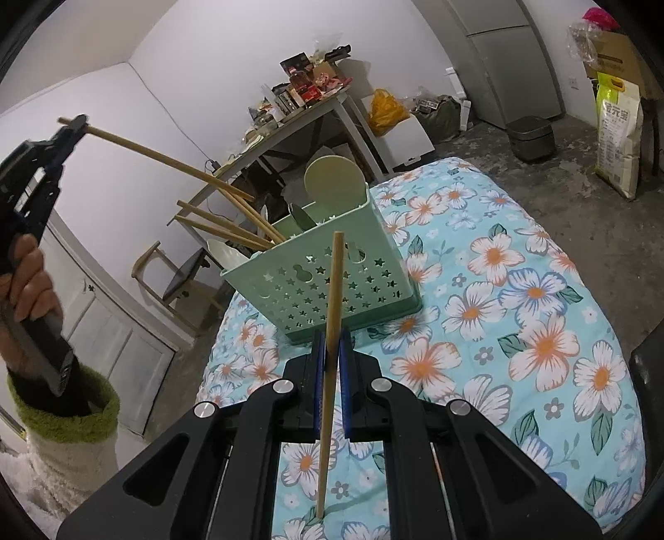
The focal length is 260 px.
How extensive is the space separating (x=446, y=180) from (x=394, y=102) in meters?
1.655

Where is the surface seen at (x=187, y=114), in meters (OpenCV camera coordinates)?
(-1.480, -1.676, 1.973)

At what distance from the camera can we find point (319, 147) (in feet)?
5.937

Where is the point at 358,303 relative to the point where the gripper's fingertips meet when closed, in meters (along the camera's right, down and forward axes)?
(0.032, -0.004, 0.154)

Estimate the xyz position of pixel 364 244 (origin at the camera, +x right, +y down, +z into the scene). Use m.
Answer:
(0.032, -0.028, 0.228)

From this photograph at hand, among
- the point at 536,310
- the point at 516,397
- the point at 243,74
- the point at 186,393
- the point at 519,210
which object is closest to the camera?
the point at 516,397

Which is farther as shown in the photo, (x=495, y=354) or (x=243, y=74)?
(x=243, y=74)

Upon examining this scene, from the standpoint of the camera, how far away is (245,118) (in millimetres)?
2015

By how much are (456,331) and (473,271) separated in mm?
74

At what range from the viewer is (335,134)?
5.758ft

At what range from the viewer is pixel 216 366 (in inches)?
15.08

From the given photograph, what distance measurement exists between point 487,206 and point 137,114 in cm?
290.3

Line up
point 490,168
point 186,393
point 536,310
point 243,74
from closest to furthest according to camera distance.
point 536,310
point 490,168
point 186,393
point 243,74

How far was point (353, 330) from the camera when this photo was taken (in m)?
0.306

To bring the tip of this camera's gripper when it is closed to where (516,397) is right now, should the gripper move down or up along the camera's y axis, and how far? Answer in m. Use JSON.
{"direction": "down", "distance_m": 0.062}

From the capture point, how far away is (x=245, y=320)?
1.430ft

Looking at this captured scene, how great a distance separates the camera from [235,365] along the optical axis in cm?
35.2

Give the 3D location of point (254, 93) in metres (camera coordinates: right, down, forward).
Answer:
(-0.681, -1.657, 1.834)

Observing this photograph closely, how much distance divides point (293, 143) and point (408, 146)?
928 mm

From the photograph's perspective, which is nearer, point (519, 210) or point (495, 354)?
point (495, 354)

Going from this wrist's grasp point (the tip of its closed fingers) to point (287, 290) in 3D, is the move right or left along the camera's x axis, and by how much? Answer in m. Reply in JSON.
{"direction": "left", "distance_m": 0.047}

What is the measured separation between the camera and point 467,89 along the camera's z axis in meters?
1.418

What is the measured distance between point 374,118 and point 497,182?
1028mm

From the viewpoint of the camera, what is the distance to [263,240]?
247 millimetres

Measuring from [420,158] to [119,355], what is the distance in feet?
8.568

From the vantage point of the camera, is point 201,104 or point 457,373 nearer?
point 457,373

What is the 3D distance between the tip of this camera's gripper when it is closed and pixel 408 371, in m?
0.136
